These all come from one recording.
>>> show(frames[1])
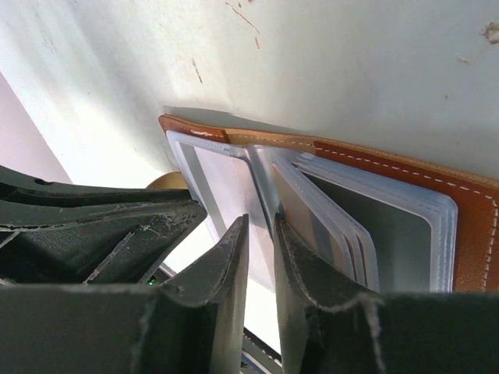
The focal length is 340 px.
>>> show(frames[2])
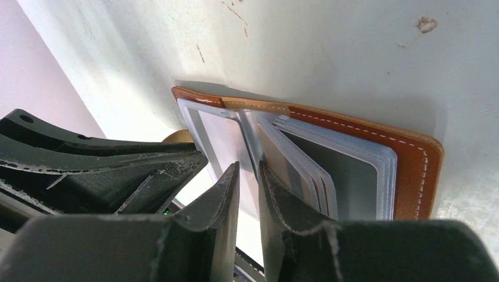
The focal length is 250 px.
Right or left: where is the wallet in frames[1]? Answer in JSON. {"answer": "right"}
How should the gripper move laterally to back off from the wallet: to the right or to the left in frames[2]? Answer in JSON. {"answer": "left"}
